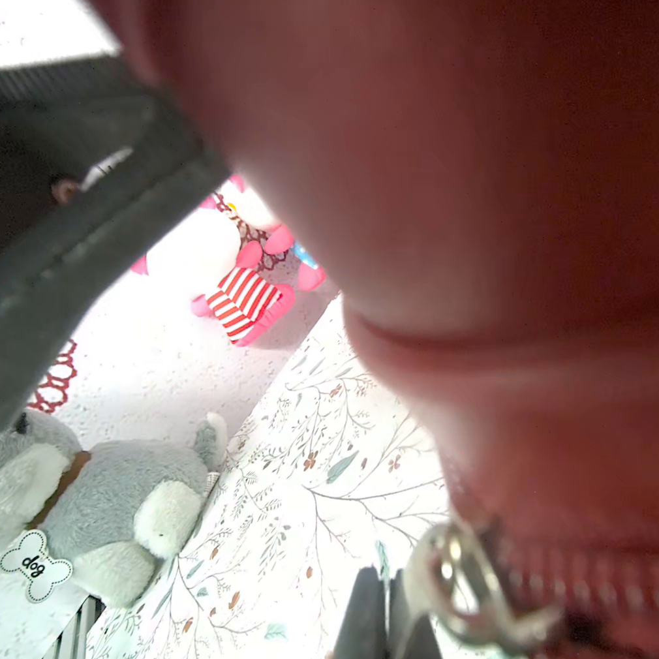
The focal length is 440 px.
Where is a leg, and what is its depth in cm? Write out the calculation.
Location: (115, 571)
Endpoints: (91, 550), (143, 590)
Span in the image = sqrt((143 - 91)^2 + (590 - 550)^2) = 66 px
True span ≈ 6.3 cm
Distance = focal length * true span / span in the image = 440 * 6.3 / 66 = 42.0 cm
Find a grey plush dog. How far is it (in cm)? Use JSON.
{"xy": [115, 503], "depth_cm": 42.0}
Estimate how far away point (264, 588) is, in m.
0.300
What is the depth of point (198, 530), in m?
0.444
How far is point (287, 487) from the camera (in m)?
0.368
